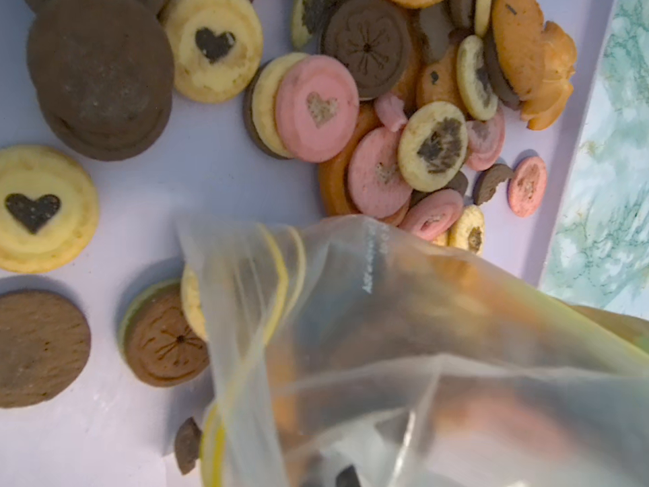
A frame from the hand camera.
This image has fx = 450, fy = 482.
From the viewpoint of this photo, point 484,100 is 0.18m away.
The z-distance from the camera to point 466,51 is 0.17m.
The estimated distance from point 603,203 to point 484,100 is 0.20m.
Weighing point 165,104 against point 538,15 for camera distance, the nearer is point 165,104.
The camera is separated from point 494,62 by 0.18m.
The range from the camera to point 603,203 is 0.32m.
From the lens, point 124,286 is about 0.14m away.
